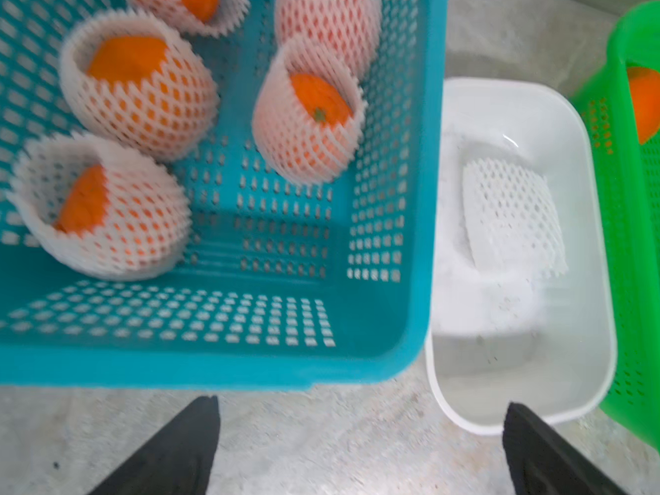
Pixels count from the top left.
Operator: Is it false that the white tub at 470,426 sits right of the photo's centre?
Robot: No.
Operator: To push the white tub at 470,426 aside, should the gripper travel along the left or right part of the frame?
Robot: Right.
